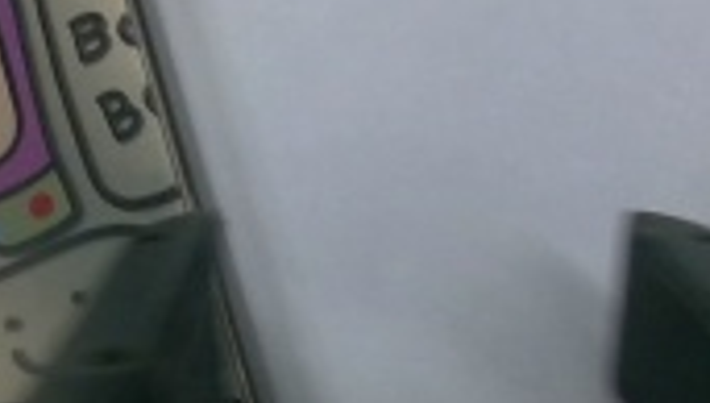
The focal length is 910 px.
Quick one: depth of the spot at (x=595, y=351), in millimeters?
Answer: 123 millimeters.
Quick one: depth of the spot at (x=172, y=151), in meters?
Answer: 0.134 meters.
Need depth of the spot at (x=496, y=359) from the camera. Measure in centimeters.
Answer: 12.5 centimeters.
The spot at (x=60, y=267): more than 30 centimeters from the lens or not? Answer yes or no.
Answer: No.
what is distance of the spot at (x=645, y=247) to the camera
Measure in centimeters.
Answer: 8.9 centimeters.
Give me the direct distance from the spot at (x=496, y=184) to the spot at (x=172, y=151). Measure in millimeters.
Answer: 48 millimeters.
